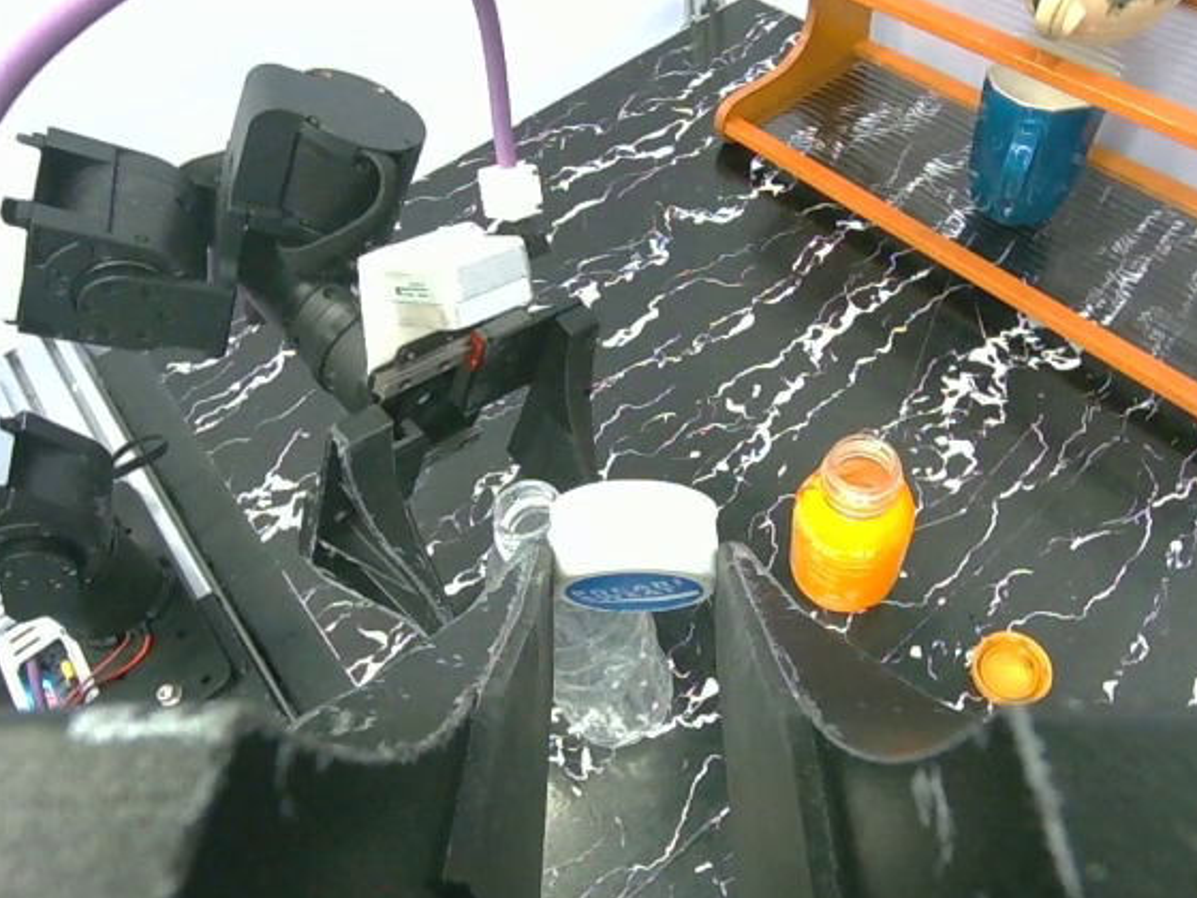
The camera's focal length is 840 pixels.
Operator: distance from camera to the bottle at (x=851, y=509)?
Robot: 0.418 m
Operator: Compare the orange cap with the blue label: which one is closer to the camera?
Robot: the blue label
Operator: width of the bottle at (x=851, y=509)?
Robot: 0.062 m
Operator: Find the real distance, not the image one, between the blue label at (x=620, y=591) and the orange cap at (x=1014, y=674).
Robot: 0.391 m
